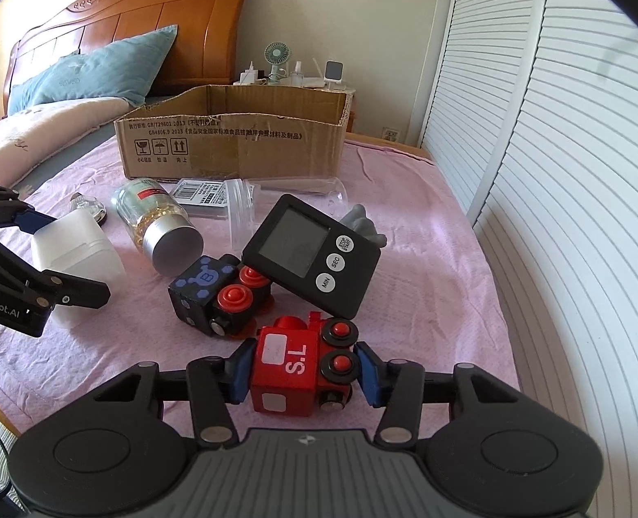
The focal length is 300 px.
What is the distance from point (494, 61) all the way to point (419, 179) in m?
0.575

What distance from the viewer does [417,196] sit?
1.113ft

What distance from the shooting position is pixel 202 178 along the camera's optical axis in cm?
29.9

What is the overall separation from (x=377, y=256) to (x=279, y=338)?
0.253ft

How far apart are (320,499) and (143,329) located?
164 mm

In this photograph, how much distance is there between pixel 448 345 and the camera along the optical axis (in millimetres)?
179

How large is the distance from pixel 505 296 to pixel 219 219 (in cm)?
48.9

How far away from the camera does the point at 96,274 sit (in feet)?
0.513

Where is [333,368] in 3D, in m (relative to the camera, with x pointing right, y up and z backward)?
(0.006, -0.044, -0.118)

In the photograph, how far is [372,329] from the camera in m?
0.187

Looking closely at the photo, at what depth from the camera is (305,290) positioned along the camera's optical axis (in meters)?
0.156

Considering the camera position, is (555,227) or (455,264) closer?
(455,264)

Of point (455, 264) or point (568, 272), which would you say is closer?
point (455, 264)

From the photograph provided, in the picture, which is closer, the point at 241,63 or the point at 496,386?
the point at 496,386

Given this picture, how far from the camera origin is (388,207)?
31.0 centimetres

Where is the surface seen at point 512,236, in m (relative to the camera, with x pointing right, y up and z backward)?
(0.356, 0.047, -0.477)

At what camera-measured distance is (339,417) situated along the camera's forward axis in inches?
5.46

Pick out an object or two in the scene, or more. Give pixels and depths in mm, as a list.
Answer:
- red toy engine [303,370]: 116 mm
- pink bedspread [419,241]: 269 mm
- black digital timer [311,261]: 165 mm
- dark blue toy block [213,294]: 158 mm
